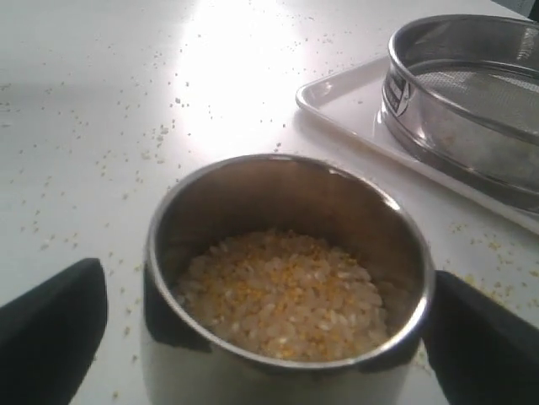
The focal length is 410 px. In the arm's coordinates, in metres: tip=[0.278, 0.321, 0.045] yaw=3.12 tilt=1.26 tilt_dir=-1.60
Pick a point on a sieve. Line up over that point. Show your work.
Sieve: pixel (461, 88)
Spot straight below the gripper: (265, 303)
Gap right in the picture ≈ 0.180 m
Gap up in the picture ≈ 0.281 m
Picture right, in the arm's axes = (cos(yaw), sin(yaw)) = (cos(3.12), sin(3.12)) = (-1.000, 0.022)
Picture up, in the arm's axes = (-sin(yaw), cos(yaw)) = (-0.022, -1.000)
Move = gap right × picture right + gap up × picture up = 0.180 × (-1.000, 0.022) + 0.281 × (-0.022, -1.000) = (-0.186, -0.277) m
New position = tip + move = (0.278, 0.321) + (-0.186, -0.277) = (0.092, 0.044) m
Distance to move = √((-0.186)² + (-0.277)²) = 0.334 m
Already lined up (within 0.02 m)? 0.334 ≥ 0.02, so no
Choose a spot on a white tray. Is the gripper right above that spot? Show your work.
White tray: pixel (345, 99)
Spot straight below the gripper: (265, 303)
Gap right in the picture ≈ 0.069 m
Gap up in the picture ≈ 0.244 m
Picture right, in the arm's axes = (cos(yaw), sin(yaw)) = (cos(3.12), sin(3.12)) = (-1.000, 0.022)
Picture up, in the arm's axes = (-sin(yaw), cos(yaw)) = (-0.022, -1.000)
Move = gap right × picture right + gap up × picture up = 0.069 × (-1.000, 0.022) + 0.244 × (-0.022, -1.000) = (-0.074, -0.242) m
New position = tip + move = (0.278, 0.321) + (-0.074, -0.242) = (0.204, 0.079) m
Distance to move = √((-0.074)² + (-0.242)²) = 0.253 m
Lined up (within 0.02 m)? 0.253 ≥ 0.02, so no
